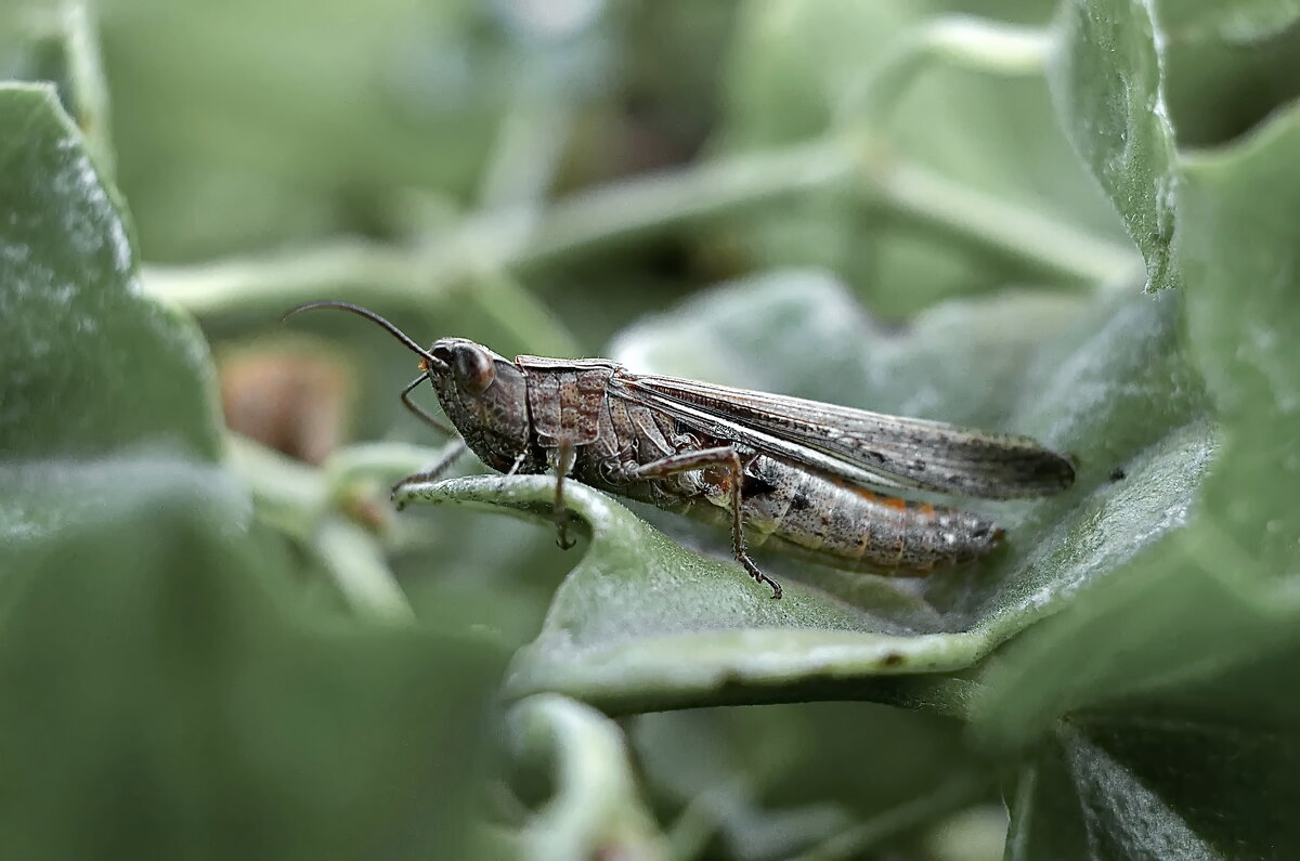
Query: I'm trying to figure out if pixel [633, 205] or the grasshopper at [727, 457] is closer to the camera. Which?
Result: The grasshopper at [727, 457] is nearer the lens.
Query: The green leaf at [860, 616] vs pixel [453, 277]: is the first one farther from the camera? Write 1 for yes and 0 for no.
Result: 0
Query: Tell me the distance between the camera and pixel [77, 270].
Result: Its depth is about 2.0 inches.
Query: What's the camera's distance to pixel [1251, 377]?
Result: Its depth is about 1.7 inches.
Query: Give an estimate of the distance between the grasshopper at [727, 457] and the green leaf at [860, 616].
Result: About 0.3 inches.
